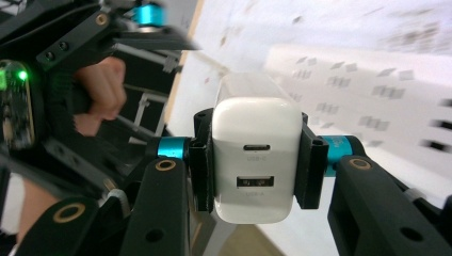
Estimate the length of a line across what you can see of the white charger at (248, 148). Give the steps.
Real span ≈ 3.1 cm
Opposite edges: (213, 148), (297, 148)
Span in pixels = 297 - 213 = 84 px
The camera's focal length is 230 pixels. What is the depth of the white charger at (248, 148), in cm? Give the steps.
Depth = focal length · real span / span in pixels = 230 · 3.1 / 84 = 8.5 cm
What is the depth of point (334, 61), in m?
0.21
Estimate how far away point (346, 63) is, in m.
0.20
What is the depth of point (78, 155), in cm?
14.0
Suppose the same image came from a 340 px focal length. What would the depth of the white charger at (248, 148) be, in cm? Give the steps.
Depth = focal length · real span / span in pixels = 340 · 3.1 / 84 = 12.5 cm
